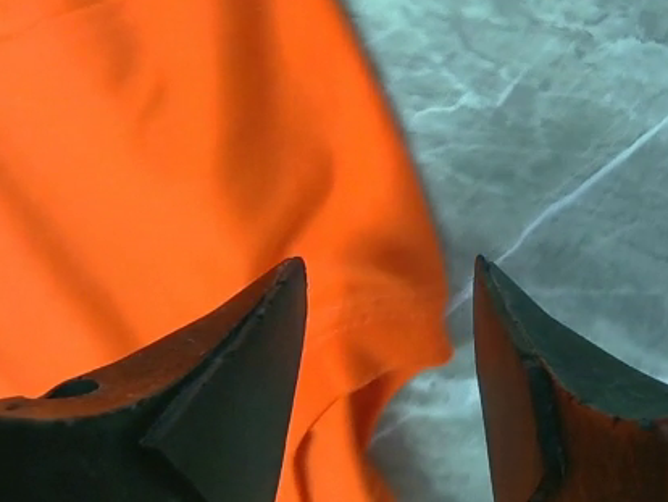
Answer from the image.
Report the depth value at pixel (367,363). Roughly 0.179 m.
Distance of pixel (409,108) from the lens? Maybe 0.162 m.
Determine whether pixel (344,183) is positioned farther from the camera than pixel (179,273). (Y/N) N
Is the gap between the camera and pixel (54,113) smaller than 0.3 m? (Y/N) Y
